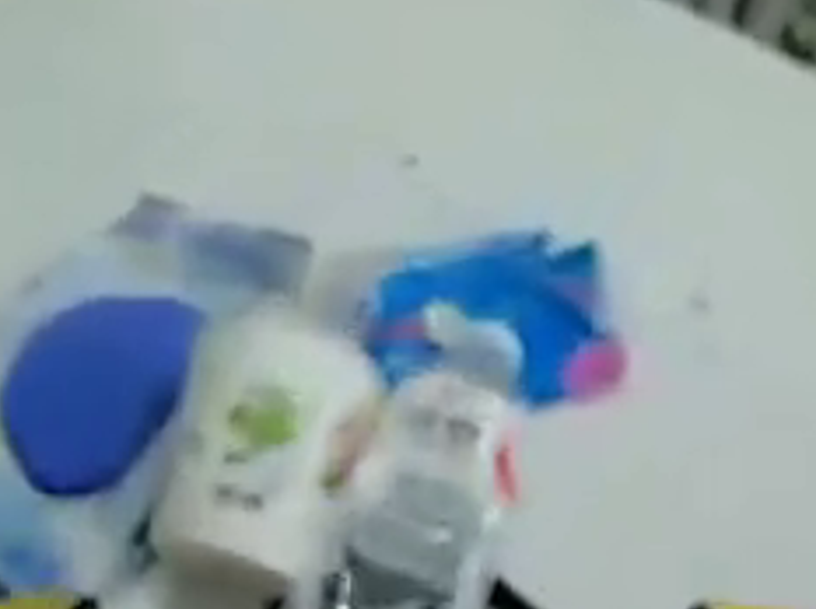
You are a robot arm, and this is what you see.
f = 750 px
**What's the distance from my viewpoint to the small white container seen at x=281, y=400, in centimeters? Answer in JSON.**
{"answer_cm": 23.3}

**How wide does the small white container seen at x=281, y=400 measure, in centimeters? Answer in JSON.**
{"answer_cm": 5.6}

